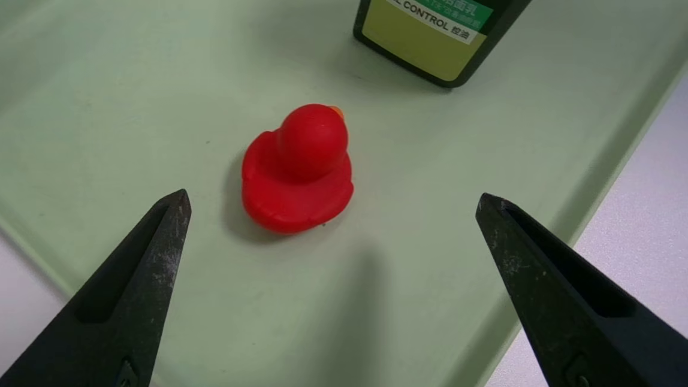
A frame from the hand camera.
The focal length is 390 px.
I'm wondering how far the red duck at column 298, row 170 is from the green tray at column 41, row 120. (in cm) 12.0
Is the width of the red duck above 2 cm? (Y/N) Y
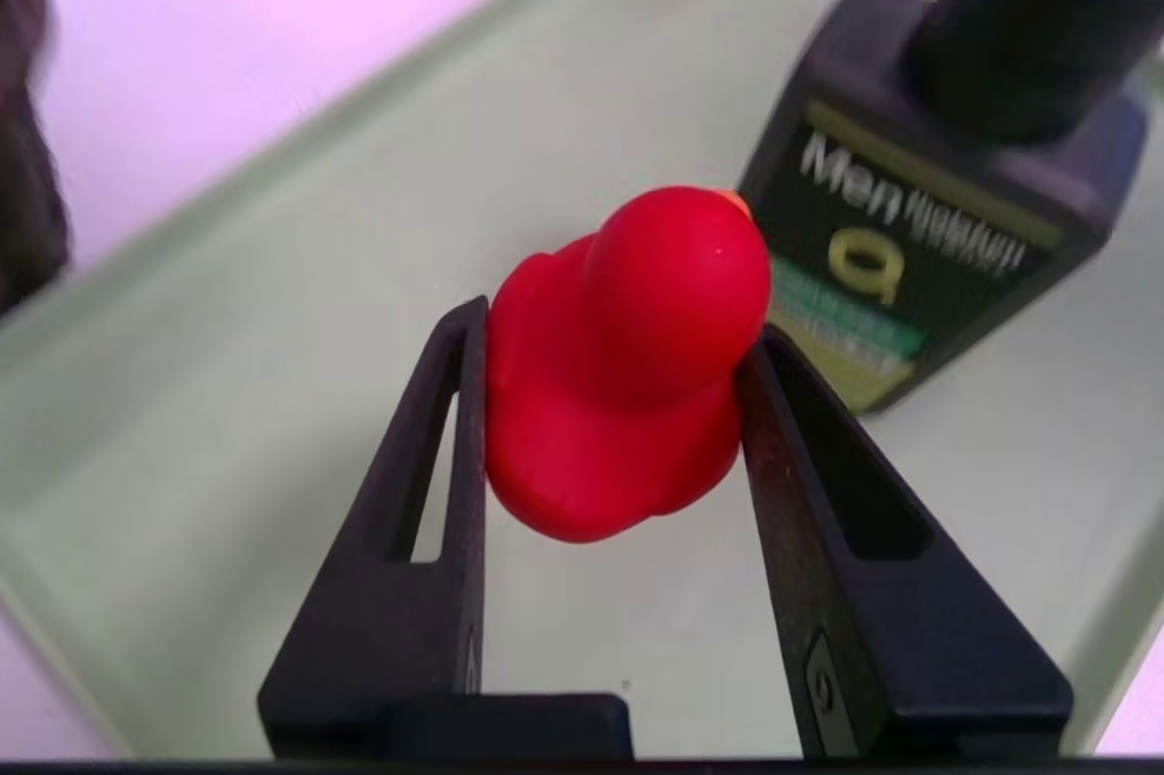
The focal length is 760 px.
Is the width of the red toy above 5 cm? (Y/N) N
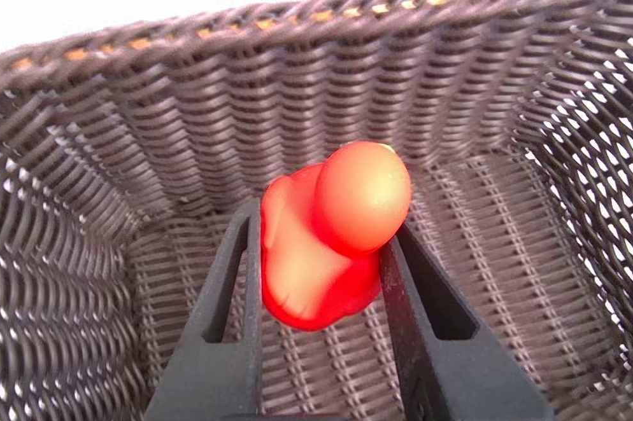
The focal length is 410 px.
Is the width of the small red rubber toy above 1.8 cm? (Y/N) Y
